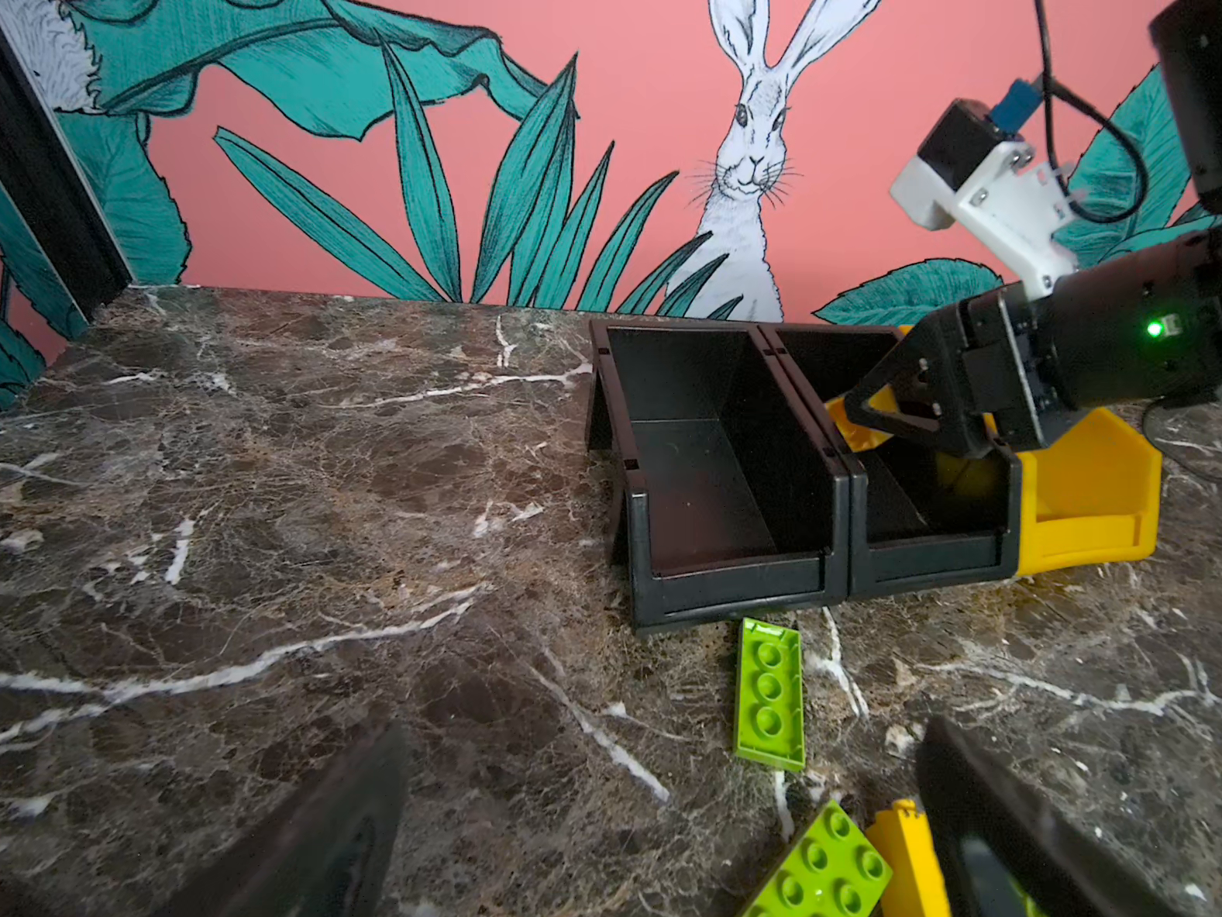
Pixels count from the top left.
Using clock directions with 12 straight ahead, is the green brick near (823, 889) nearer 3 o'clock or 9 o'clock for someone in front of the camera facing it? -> 9 o'clock
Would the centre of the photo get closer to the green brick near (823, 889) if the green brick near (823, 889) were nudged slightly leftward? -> yes
